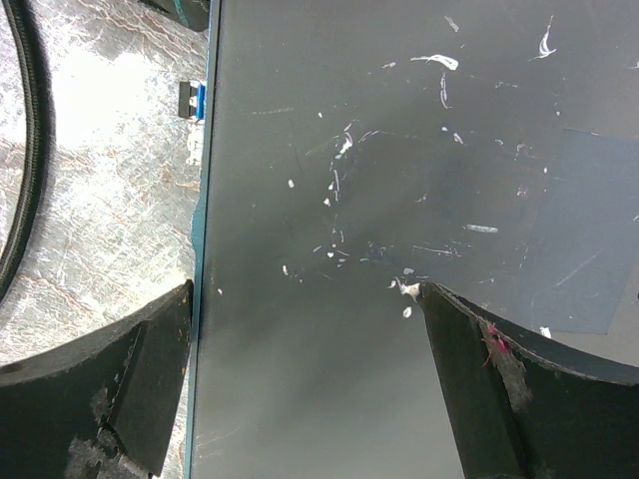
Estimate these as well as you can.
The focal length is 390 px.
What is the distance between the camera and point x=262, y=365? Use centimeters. 15.1 cm
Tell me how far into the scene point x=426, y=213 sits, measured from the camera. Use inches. 5.6 in
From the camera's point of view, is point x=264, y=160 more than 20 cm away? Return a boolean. false
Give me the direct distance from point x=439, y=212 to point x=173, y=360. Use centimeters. 10.4 cm
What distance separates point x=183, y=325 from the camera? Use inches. 5.0 in
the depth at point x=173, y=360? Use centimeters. 11.9 cm
